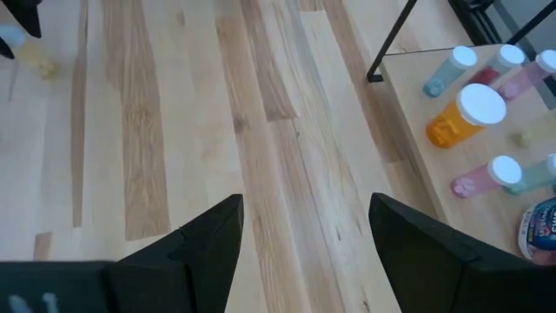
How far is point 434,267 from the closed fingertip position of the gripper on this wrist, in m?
0.051

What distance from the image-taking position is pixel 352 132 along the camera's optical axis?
1.220ft

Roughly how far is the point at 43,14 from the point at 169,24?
7.01 inches

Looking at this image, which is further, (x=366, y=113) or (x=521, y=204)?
(x=366, y=113)

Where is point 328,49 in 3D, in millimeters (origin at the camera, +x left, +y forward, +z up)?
(-72, 423, 163)

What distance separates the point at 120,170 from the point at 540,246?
43.7 cm

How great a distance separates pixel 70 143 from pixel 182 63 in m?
0.171

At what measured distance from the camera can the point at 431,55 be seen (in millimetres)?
375

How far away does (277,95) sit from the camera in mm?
384

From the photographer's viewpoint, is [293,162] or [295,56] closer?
[293,162]

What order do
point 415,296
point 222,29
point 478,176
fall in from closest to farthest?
point 415,296
point 478,176
point 222,29

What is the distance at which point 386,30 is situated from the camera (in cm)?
44.9

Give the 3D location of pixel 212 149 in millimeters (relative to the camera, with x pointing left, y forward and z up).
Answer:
(85, 346, 10)

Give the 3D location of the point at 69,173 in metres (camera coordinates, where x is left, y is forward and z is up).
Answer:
(0.243, 0.318, -0.018)

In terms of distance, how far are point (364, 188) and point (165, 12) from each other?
1.270 feet

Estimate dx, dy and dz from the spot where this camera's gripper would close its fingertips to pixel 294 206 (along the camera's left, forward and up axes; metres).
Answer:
(-0.005, 0.218, -0.038)

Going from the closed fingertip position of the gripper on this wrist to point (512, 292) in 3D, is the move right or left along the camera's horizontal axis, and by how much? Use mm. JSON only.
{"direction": "right", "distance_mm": 28}

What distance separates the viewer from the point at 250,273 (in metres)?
0.296

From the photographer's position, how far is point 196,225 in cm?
7.7

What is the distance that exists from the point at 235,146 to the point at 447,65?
25.9cm

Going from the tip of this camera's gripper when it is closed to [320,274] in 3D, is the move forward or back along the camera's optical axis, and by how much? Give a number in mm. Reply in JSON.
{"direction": "forward", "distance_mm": 192}

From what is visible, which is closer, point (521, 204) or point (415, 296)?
point (415, 296)

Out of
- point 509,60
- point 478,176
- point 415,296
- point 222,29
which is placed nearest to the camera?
point 415,296

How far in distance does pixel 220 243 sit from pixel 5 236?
345 mm

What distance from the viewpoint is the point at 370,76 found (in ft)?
1.308

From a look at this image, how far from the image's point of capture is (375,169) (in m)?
0.355

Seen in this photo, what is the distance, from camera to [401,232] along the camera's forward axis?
0.080 metres
